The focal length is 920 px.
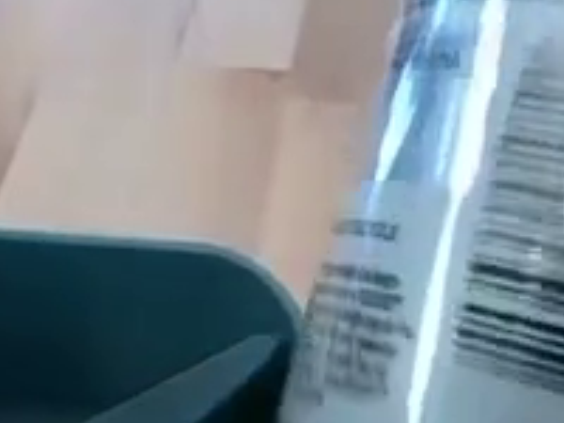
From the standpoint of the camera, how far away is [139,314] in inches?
9.67

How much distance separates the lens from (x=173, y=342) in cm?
25.3

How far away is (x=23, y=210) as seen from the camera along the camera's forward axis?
1.112 feet

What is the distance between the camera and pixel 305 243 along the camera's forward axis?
322 mm

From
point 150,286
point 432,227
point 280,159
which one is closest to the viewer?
point 432,227

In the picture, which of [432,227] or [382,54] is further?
[382,54]

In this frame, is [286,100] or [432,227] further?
[286,100]

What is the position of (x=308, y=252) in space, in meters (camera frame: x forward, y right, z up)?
(0.320, 0.010, -0.014)

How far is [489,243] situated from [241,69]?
12.09 inches

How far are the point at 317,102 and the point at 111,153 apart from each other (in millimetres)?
79

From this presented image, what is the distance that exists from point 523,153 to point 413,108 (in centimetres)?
1.3

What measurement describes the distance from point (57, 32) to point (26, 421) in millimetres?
175

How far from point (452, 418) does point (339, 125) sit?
0.930 ft

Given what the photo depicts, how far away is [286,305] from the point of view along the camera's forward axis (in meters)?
0.215

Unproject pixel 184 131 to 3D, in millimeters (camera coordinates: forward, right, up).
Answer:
(358, -35, 30)

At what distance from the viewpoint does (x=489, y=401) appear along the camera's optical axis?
2.93 inches

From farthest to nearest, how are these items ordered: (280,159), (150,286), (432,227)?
(280,159)
(150,286)
(432,227)

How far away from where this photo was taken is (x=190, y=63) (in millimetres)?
381

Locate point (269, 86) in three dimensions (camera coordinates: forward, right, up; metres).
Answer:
(0.371, -0.004, 0.050)

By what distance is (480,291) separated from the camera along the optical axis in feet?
0.254

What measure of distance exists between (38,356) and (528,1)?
21.1cm

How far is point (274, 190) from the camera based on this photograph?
338mm
